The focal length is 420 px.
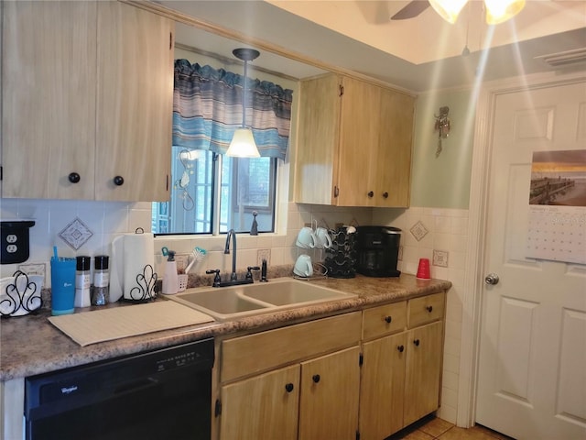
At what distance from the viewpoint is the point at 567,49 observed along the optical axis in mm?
2123

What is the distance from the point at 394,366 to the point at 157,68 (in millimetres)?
2000

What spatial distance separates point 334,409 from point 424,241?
4.45ft

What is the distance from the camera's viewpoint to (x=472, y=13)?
2.23 meters

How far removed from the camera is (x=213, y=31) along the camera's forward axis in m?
1.97

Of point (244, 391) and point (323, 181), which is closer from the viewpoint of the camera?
point (244, 391)

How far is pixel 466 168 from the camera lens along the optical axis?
2.74m

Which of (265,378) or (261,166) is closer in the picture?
(265,378)

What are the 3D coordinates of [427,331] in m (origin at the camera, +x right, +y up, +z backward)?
(0.85, -0.70, -2.68)

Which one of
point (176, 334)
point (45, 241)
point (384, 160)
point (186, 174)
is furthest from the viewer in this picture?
point (384, 160)

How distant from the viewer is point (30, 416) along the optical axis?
1234 millimetres

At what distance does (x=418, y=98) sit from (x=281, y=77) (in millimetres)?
1026

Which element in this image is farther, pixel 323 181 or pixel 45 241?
pixel 323 181

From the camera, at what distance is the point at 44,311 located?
175cm

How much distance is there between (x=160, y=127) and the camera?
1.81m

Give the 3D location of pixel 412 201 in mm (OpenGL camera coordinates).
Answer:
(856, 134, -3037)

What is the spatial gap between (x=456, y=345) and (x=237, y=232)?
161 cm

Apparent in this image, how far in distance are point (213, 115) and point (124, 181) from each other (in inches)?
31.2

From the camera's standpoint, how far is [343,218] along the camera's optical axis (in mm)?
3070

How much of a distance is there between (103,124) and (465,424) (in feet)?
9.02

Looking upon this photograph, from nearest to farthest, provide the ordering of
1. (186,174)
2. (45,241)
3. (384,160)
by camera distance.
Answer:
1. (45,241)
2. (186,174)
3. (384,160)

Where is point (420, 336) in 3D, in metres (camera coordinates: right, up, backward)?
(0.79, -0.72, -2.63)

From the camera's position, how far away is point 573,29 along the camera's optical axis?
74.9 inches
